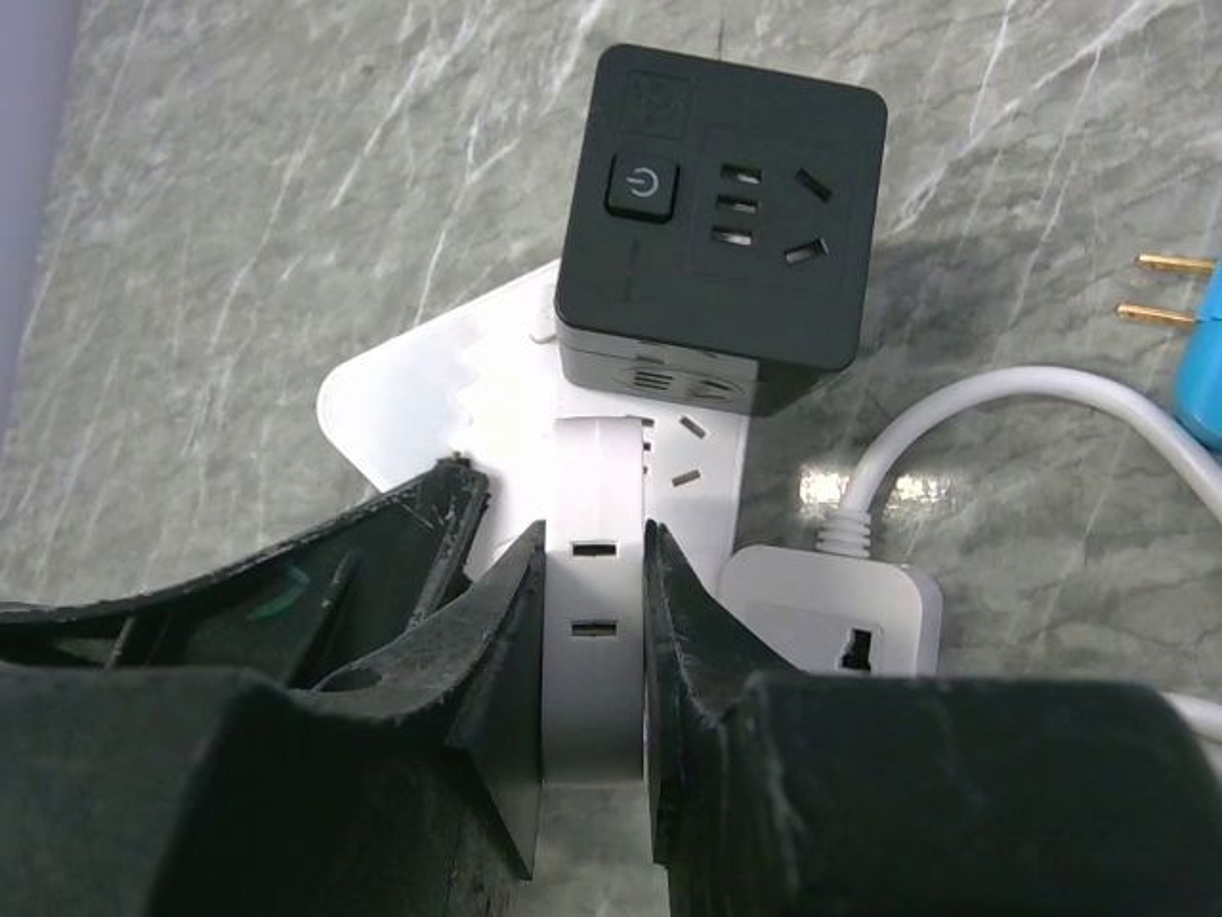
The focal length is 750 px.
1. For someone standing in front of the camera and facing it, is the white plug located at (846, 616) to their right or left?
left
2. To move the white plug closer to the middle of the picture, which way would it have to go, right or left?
left
